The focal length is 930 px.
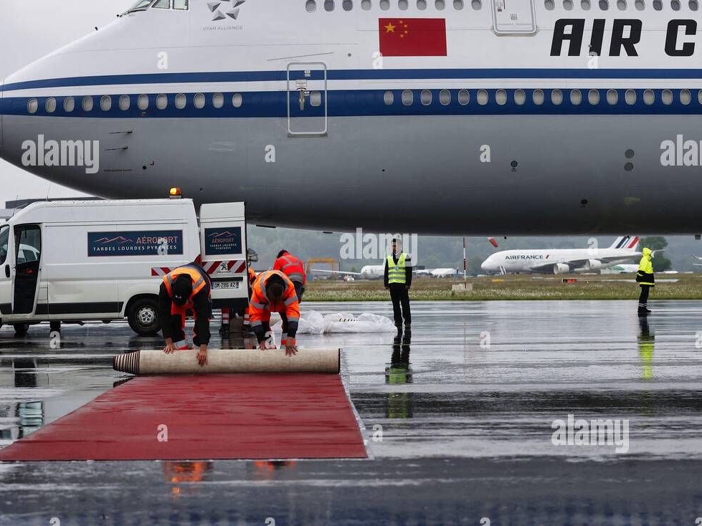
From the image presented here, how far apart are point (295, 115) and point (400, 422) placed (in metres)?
9.88

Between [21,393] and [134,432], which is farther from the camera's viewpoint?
[21,393]

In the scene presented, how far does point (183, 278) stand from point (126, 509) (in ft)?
21.4

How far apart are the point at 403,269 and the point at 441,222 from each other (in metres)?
1.45

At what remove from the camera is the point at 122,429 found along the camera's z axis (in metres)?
8.01

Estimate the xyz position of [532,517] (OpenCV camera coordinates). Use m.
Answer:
(1.03, 1.45, 5.26)

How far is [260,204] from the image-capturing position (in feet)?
58.3

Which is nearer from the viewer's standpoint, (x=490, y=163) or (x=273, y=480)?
(x=273, y=480)

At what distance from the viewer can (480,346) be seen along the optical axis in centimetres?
1549

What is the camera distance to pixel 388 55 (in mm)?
17283

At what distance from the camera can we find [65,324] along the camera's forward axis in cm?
2482

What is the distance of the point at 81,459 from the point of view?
6.80 m

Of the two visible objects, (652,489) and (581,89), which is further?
(581,89)

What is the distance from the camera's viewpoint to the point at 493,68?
680 inches

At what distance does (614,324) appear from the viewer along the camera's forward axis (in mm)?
20826

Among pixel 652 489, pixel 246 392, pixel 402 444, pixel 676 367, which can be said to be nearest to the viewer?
pixel 652 489

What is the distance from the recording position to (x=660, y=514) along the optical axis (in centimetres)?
530

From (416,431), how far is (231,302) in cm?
1142

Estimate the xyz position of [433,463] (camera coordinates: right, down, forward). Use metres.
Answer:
(0.59, 1.43, 6.64)

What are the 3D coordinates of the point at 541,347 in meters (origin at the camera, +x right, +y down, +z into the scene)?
(3.15, 1.40, 15.40)

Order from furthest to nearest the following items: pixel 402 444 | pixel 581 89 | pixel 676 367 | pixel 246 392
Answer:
pixel 581 89, pixel 676 367, pixel 246 392, pixel 402 444

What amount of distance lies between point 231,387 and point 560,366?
4.56 meters

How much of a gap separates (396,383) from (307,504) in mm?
5480
